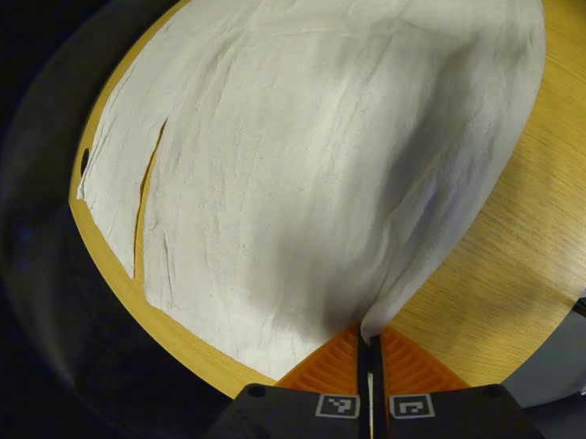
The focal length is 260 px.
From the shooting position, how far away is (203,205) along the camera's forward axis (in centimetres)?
18.6

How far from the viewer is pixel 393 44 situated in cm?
10.9

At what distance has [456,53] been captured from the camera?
0.300 feet

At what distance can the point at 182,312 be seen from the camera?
0.733 feet

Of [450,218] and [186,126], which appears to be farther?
[186,126]

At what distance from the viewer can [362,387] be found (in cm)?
7.5

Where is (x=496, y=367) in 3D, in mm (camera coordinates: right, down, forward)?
(122, 115, 99)

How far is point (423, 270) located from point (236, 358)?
7.41 inches

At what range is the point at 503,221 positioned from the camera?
0.093 meters

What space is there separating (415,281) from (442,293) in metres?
0.017

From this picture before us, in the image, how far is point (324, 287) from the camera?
5.77 inches

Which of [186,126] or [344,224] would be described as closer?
[344,224]

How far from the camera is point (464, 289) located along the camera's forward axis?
0.350 ft

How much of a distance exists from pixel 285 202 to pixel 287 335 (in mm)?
105

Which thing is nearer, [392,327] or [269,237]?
[392,327]

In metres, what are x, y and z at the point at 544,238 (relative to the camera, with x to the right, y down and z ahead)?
(0.124, 0.012, 0.081)

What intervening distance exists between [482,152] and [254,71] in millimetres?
160

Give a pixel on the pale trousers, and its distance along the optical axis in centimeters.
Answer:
[310, 137], 14.0 centimeters
